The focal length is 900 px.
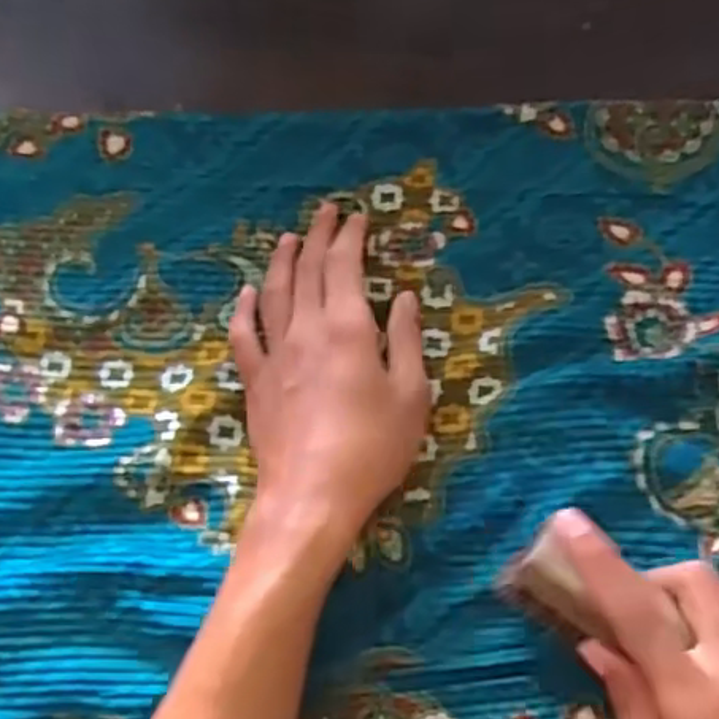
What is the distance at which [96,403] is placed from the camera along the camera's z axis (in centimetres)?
49.3

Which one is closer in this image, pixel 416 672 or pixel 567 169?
pixel 416 672

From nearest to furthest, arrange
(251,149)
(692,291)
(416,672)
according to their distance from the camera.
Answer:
(416,672)
(692,291)
(251,149)

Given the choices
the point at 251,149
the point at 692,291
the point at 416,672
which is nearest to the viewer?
the point at 416,672

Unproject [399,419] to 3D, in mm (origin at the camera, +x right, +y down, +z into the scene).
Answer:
(20, 29, 441)

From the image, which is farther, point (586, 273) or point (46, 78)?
point (46, 78)

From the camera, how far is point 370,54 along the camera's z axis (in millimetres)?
588

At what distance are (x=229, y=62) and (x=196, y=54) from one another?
2.2cm

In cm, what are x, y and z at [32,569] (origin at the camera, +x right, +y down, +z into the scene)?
(-16.1, 10.3, 45.6)

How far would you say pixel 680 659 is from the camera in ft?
1.23

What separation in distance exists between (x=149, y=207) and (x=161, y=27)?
0.425 ft

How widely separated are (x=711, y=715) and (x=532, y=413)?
0.547ft

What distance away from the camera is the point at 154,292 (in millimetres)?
516

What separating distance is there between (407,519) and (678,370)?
16.1cm

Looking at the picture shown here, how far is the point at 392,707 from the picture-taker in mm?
430

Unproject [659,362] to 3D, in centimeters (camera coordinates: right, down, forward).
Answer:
(15.7, 0.1, 46.3)

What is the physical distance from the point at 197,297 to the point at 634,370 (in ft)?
0.80

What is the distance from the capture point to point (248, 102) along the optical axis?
59.7 centimetres

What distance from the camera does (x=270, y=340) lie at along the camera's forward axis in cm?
47.3

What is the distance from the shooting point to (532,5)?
0.56 meters

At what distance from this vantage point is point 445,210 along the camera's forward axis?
0.52m

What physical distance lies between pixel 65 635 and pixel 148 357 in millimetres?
148

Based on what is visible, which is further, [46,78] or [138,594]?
[46,78]
